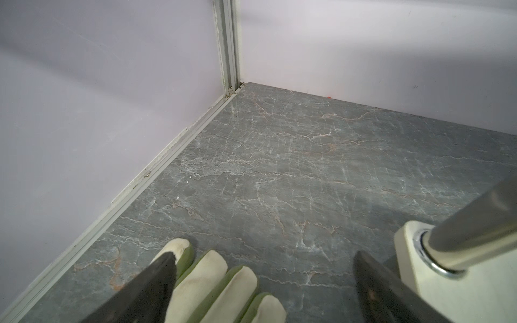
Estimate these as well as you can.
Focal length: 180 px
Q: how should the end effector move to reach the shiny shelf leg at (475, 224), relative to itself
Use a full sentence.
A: For the tool tip to get to the shiny shelf leg at (475, 224), move it 0.115 metres to the right, 0.016 metres up and 0.009 metres forward.
